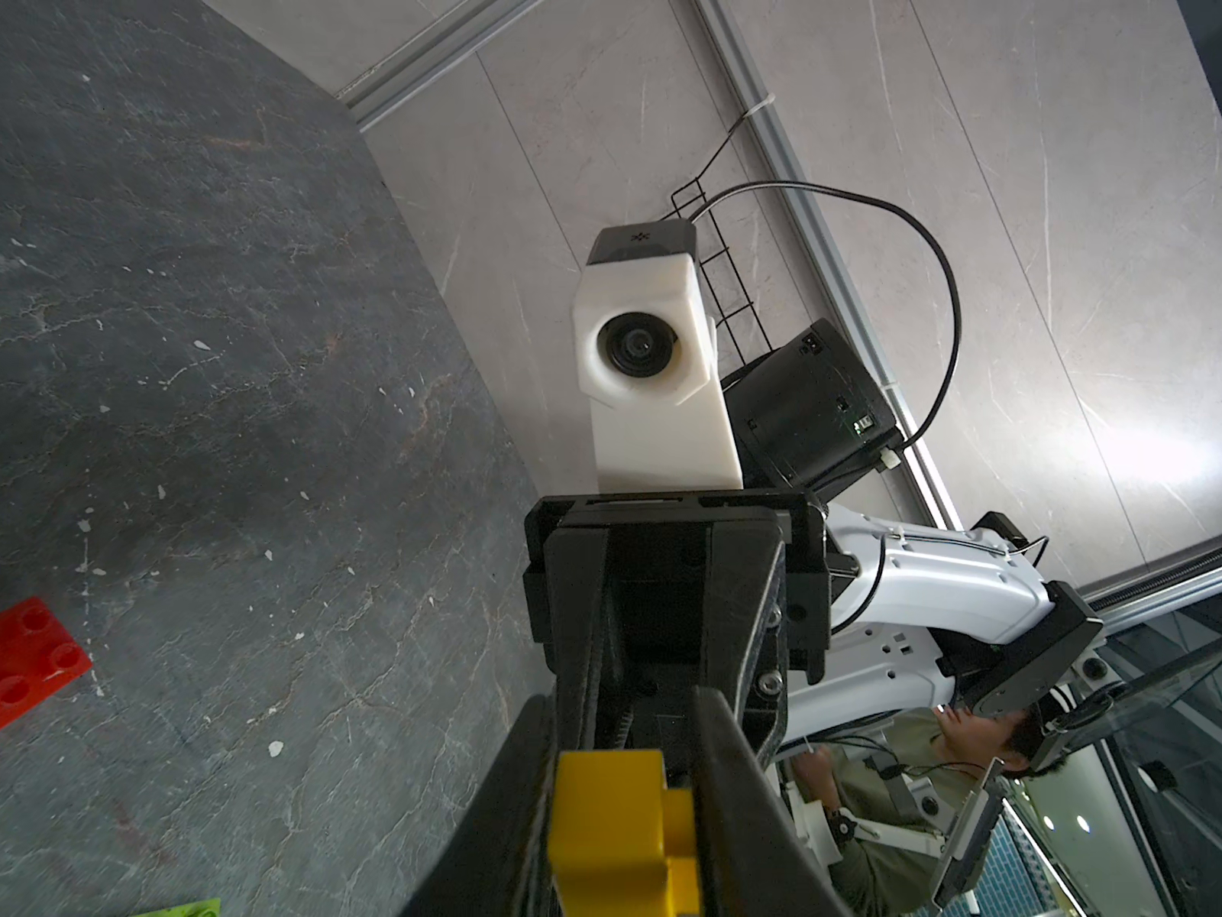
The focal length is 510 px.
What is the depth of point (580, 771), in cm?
7.5
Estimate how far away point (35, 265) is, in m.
0.251
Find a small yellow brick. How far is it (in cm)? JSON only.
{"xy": [619, 834], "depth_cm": 6.9}
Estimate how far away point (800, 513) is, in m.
0.167
